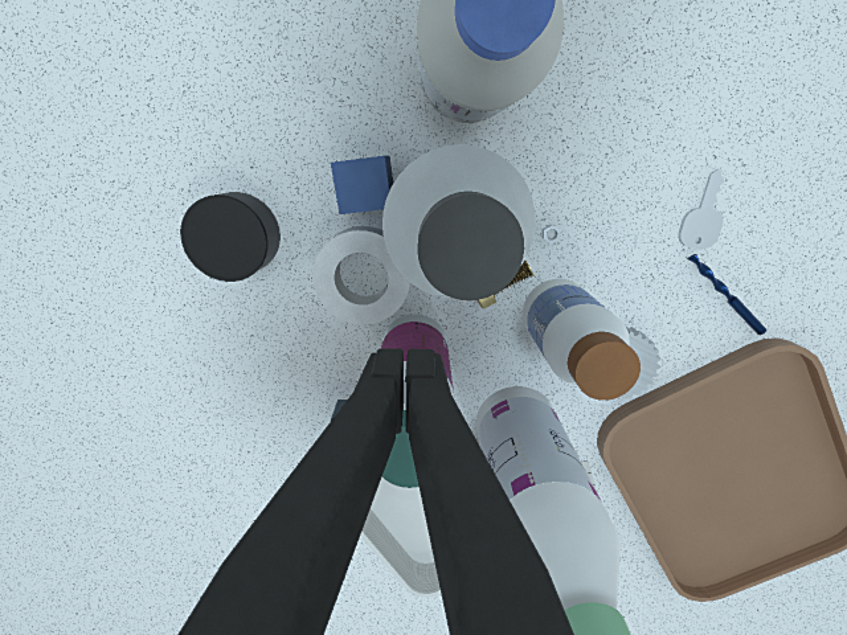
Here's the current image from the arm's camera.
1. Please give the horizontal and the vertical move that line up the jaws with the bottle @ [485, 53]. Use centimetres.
2.5cm to the right, 9.6cm up
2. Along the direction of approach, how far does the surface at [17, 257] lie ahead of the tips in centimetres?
15.3cm
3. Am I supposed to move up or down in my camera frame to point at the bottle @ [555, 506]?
down
